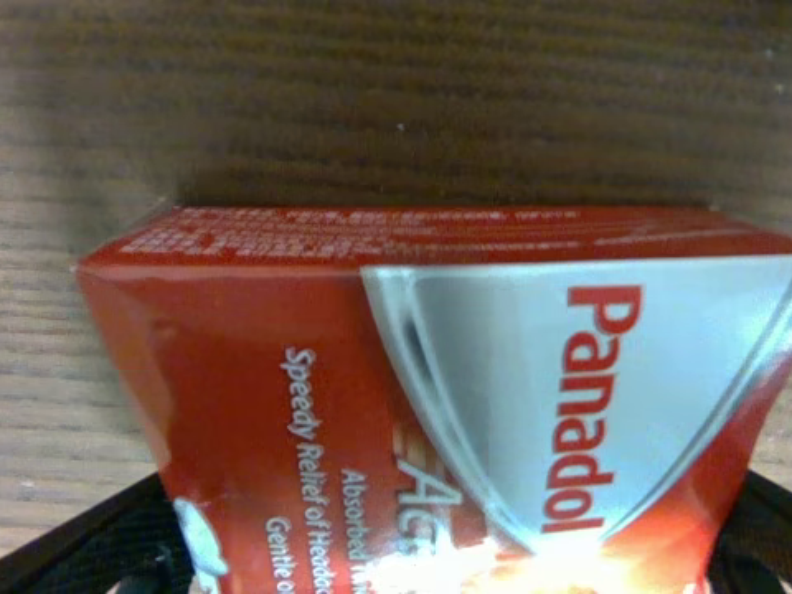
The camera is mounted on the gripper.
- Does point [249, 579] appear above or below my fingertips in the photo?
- below
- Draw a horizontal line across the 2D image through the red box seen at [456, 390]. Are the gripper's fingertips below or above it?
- below
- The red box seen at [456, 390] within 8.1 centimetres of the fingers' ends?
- yes
